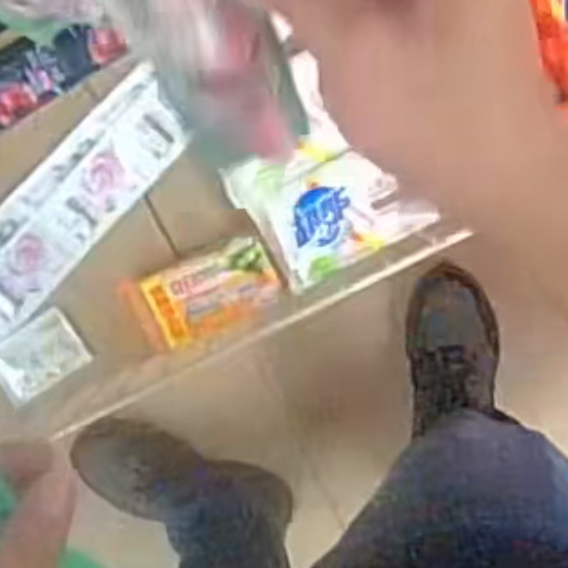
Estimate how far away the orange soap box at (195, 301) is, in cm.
73.2
